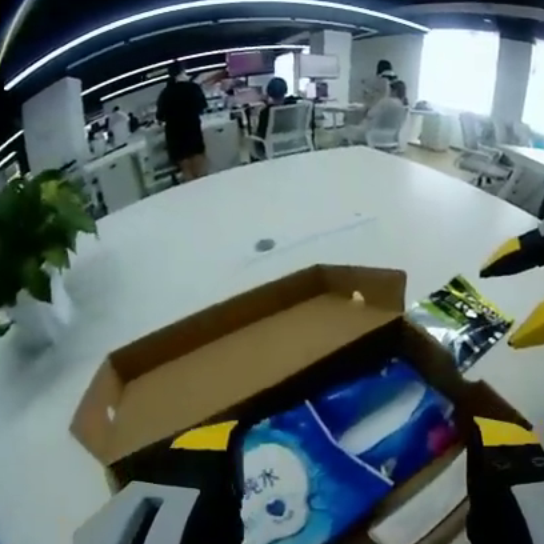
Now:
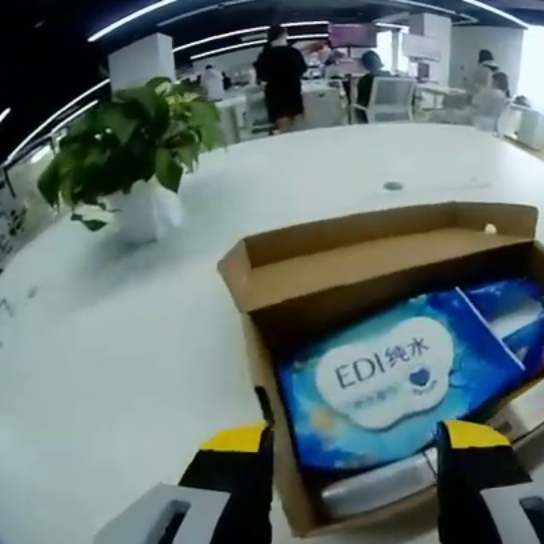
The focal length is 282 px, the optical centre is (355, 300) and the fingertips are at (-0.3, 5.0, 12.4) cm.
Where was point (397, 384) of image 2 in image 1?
[255, 515]
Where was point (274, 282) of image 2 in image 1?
[135, 411]
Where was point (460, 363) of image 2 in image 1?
[318, 486]
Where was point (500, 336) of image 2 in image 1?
[358, 453]
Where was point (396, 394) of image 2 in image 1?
[256, 524]
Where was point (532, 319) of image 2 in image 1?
[405, 418]
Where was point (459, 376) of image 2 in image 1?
[319, 500]
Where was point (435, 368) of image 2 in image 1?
[289, 499]
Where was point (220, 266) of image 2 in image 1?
[76, 417]
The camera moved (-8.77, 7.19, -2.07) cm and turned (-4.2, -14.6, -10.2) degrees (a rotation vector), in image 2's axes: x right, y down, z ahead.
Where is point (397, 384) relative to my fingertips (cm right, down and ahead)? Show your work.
Match in image 1: (255, 515)
Lens distortion: too large to triangulate
Depth by eye ≈ 20.1 cm
Right of the camera ≈ 3.1 cm
Down from the camera ≈ 6.2 cm
Offset = (right, down, depth) − fingertips = (3.1, 6.2, 20.1) − (-0.3, 5.0, 12.4) = (3.4, 1.2, 7.7) cm
Between the fingers? no
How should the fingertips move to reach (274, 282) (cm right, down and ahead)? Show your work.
Match in image 1: (135, 411)
Lens distortion: too large to triangulate
Depth by eye ≈ 25.0 cm
Right of the camera ≈ -7.5 cm
Down from the camera ≈ -1.7 cm
Offset = (right, down, depth) − fingertips = (-7.5, -1.7, 25.0) − (-0.3, 5.0, 12.4) = (-7.2, -6.7, 12.6) cm
Between the fingers? no
